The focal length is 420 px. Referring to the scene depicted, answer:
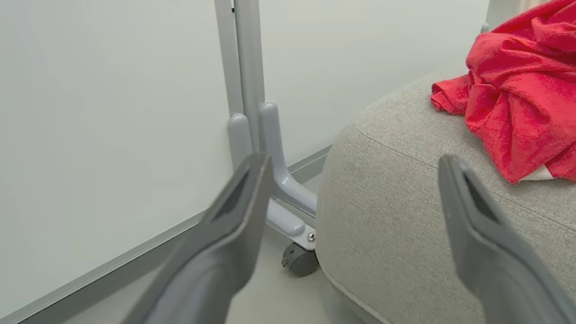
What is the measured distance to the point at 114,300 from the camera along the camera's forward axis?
700 millimetres

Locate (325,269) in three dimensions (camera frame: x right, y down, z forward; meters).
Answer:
(0.052, 0.145, 0.566)

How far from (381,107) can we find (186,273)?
45.6cm

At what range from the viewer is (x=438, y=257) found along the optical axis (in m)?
0.391

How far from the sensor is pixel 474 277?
0.081 meters

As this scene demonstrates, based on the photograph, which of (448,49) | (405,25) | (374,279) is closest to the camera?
(374,279)

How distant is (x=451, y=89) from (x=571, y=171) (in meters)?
0.158

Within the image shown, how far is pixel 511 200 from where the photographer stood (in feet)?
1.146

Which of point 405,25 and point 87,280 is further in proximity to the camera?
point 405,25

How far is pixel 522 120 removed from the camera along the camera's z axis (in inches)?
13.35

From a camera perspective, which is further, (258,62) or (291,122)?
(291,122)

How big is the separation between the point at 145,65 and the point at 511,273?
59.7cm

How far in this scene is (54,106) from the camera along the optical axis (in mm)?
538

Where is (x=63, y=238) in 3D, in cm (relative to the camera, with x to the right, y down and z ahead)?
(-30.3, 10.4, 60.7)

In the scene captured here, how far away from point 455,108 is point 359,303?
0.889 feet

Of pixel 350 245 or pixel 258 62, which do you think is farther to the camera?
pixel 258 62

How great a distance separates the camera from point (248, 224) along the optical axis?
84mm

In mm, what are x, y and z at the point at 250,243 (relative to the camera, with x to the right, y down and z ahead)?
(-7, 17, 88)

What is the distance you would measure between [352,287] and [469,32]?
3.349ft

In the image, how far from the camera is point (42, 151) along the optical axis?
54.8cm

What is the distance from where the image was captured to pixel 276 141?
0.796 metres

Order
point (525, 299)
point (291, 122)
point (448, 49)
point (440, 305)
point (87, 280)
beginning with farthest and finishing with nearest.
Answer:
point (448, 49) → point (291, 122) → point (87, 280) → point (440, 305) → point (525, 299)
